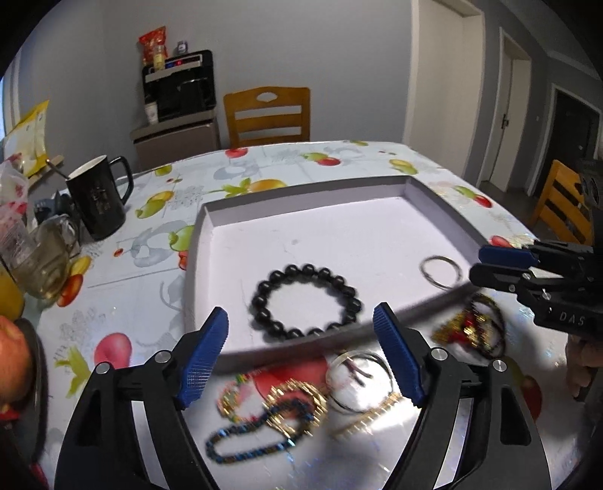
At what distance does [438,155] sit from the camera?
5.737ft

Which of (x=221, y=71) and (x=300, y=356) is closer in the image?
(x=300, y=356)

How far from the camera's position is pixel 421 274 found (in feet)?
0.702

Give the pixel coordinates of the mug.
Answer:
(99, 195)

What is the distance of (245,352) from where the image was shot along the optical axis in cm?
12.7

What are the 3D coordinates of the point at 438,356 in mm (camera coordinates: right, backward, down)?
(51, -70, 40)

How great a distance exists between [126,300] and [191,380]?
0.188 metres

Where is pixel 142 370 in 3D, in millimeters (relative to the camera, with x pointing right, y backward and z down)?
(-59, -62, 44)

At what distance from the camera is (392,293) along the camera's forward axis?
0.198m

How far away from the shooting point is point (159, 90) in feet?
2.664

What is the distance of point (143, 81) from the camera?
77.2 centimetres

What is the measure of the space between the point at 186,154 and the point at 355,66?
1105 mm

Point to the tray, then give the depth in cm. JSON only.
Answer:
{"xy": [376, 226], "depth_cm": 27.3}

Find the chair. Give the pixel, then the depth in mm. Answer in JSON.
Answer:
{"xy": [267, 114], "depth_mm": 1069}

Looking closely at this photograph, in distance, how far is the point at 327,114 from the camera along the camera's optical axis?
1249mm

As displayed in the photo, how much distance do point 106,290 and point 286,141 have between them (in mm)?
1065

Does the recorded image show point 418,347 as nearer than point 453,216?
Yes

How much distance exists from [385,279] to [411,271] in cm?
3.2

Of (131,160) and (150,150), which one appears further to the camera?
(131,160)

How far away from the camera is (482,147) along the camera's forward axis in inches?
66.18
